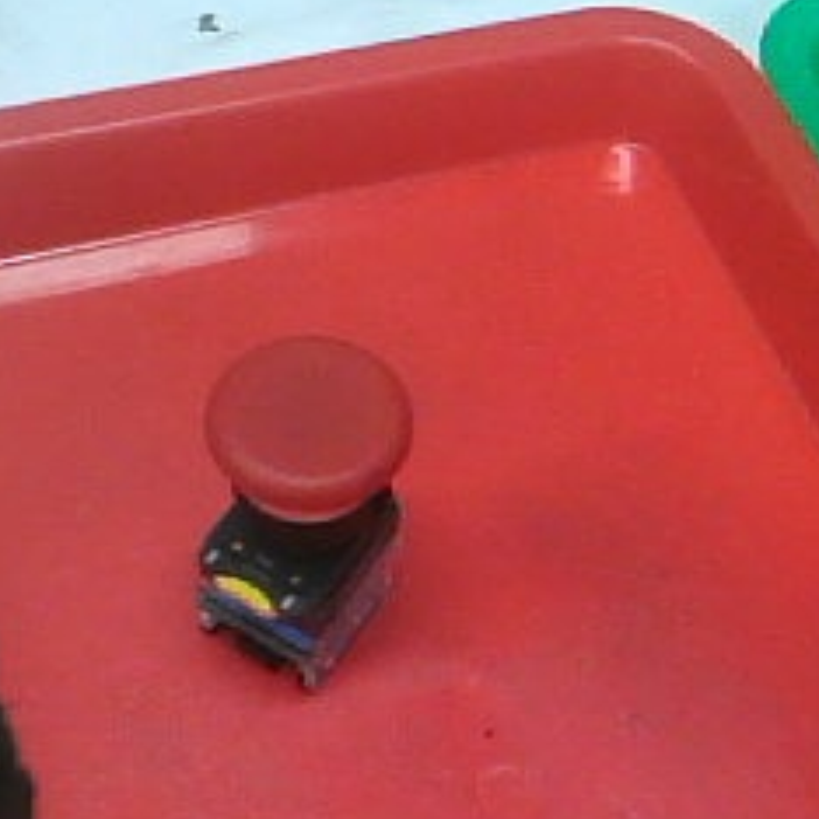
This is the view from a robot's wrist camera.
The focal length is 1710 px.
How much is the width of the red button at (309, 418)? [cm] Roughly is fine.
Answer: Around 4 centimetres.
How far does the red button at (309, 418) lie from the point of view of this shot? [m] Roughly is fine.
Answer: Around 0.32 metres.
